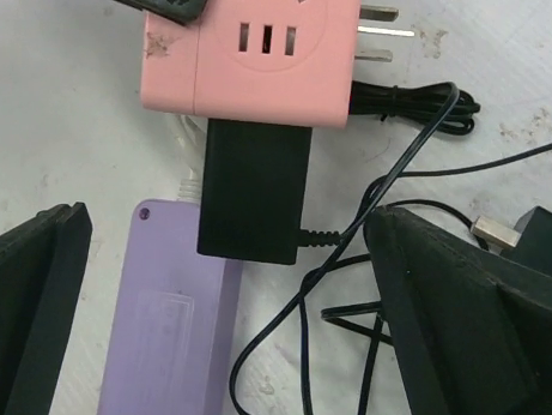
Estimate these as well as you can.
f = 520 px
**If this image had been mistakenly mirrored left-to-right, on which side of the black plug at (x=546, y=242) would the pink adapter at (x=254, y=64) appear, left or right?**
right

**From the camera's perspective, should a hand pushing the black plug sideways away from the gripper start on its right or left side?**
left

